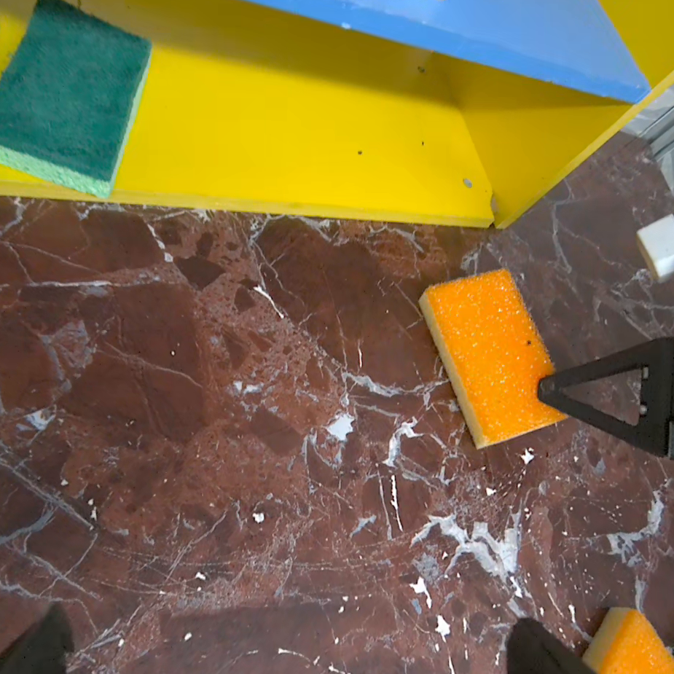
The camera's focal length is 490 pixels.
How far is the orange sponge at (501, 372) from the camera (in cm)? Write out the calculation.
Physical span ≈ 11.5 cm
Opposite edges: (463, 278), (525, 432)
Apparent span = √((525 − 463)² + (432 − 278)²) = 166 px
Depth = focal length × physical span / apparent span = 490 × 11.5 / 166 = 33.9 cm
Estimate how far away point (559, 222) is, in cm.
50.9
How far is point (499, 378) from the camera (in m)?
0.35
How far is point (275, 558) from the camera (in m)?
0.27
